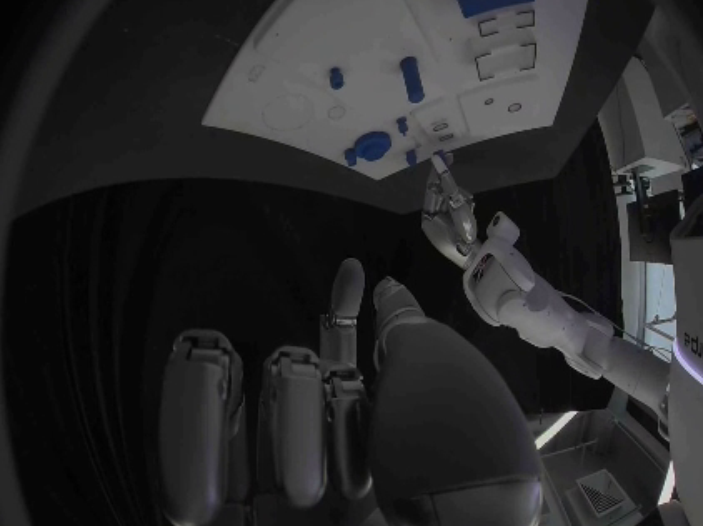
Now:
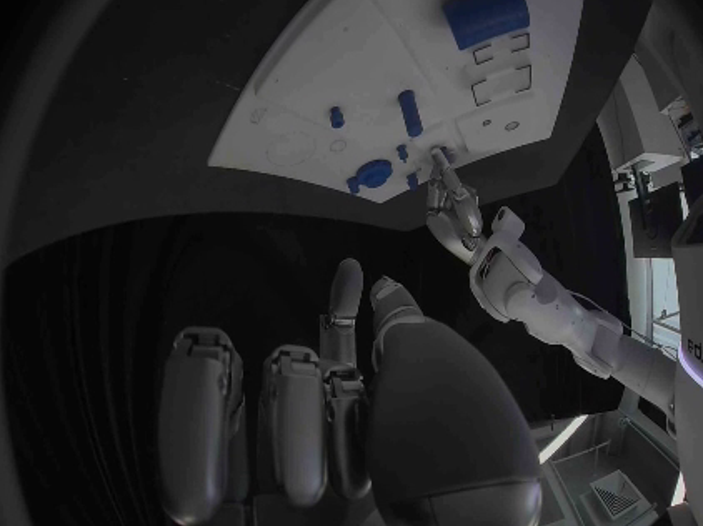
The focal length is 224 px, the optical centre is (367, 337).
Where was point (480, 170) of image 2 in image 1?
[480, 154]
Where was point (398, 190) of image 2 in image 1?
[397, 167]
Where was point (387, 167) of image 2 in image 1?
[386, 140]
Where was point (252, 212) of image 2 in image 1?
[246, 180]
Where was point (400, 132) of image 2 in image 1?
[401, 99]
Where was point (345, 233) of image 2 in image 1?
[340, 210]
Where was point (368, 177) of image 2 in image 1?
[366, 149]
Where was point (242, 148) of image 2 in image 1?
[238, 108]
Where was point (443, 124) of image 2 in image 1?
[445, 98]
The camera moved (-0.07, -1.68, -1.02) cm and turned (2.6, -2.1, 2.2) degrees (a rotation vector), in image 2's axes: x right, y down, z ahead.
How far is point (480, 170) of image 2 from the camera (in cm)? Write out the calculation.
Match in image 1: (480, 154)
Lens distortion: too large to triangulate
Depth ≈ 41.8 cm
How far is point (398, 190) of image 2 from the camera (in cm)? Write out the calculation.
Match in image 1: (397, 167)
Lens distortion: too large to triangulate
Depth ≈ 44.8 cm
